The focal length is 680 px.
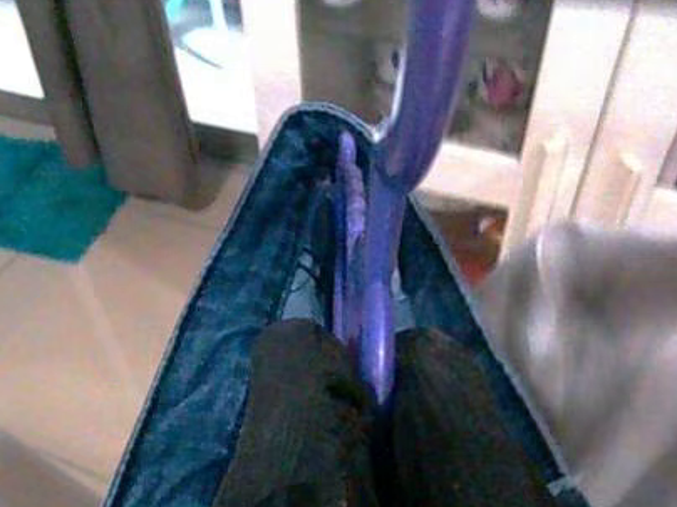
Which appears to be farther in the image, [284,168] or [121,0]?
[121,0]

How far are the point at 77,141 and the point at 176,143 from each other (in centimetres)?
20.3

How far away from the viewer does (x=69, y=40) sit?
1121mm

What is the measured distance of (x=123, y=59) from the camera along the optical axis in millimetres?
1091

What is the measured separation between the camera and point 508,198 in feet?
2.250

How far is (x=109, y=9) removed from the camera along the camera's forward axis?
3.409 ft

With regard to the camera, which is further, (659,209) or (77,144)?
(77,144)

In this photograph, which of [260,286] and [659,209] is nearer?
[260,286]

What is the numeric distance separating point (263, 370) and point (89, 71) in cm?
117.1

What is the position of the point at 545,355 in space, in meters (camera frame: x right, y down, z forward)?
(0.078, 0.039, 0.259)

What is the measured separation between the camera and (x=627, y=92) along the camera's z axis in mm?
574

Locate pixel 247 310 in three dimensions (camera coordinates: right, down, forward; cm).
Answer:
(-2.3, 1.4, 16.9)

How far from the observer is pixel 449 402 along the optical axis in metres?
0.075

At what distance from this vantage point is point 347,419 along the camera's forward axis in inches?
2.78

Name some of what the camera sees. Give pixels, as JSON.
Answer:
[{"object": "purple hanger", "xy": [418, 97]}]

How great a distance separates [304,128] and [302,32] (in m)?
0.533

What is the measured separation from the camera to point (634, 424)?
0.222 metres

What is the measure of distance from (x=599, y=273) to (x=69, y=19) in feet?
3.462
